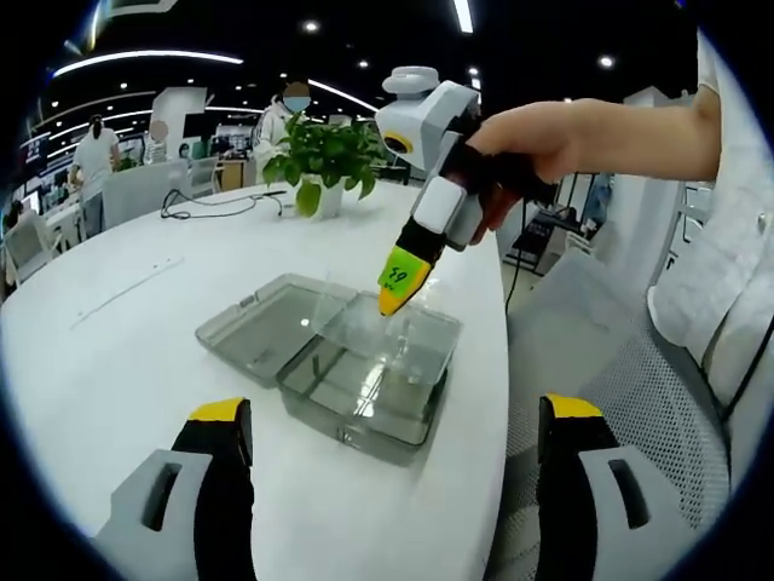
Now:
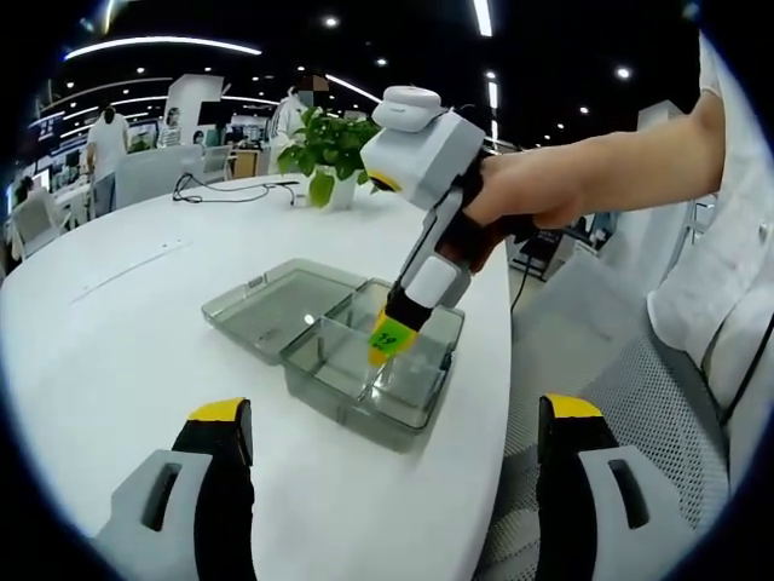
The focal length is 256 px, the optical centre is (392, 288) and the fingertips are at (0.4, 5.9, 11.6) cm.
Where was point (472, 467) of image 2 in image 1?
[474, 476]
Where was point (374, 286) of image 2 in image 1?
[365, 298]
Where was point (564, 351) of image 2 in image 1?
[560, 351]
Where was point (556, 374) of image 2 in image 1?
[554, 375]
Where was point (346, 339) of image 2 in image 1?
[341, 355]
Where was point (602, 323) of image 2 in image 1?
[599, 320]
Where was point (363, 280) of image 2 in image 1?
[354, 292]
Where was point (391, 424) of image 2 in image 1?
[390, 442]
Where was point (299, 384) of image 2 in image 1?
[296, 405]
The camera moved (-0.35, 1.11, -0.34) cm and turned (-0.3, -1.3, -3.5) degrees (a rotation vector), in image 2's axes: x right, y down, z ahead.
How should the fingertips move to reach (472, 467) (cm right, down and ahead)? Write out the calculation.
Match in image 1: (474, 476)
Lens distortion: too large to triangulate
Depth ≈ 16.0 cm
Right of the camera ≈ 6.4 cm
Down from the camera ≈ 14.3 cm
From the fingertips = (right, down, depth) - fingertips = (6.4, 14.3, 16.0) - (0.4, 5.9, 11.6) = (6.0, 8.4, 4.4) cm
Between the fingers? no
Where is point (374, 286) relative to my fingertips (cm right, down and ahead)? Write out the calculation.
Match in image 1: (365, 298)
Lens distortion: small
Corrected for the turn = (365, 298) rotated by (0.3, 1.3, 3.5) degrees = (370, 295)
Parallax in y = 295 - 286 = 9 px, too small to triangulate
Depth ≈ 29.7 cm
Right of the camera = (x - centre x) * depth / focal length = (374 - 392) * 29.7 / 256 = -2.1 cm
Down from the camera = (y - centre y) * depth / focal length = (286 - 288) * 29.7 / 256 = -0.2 cm
From the fingertips = (right, down, depth) - fingertips = (-2.1, -0.2, 29.7) - (0.4, 5.9, 11.6) = (-2.5, -6.1, 18.1) cm
Between the fingers? no
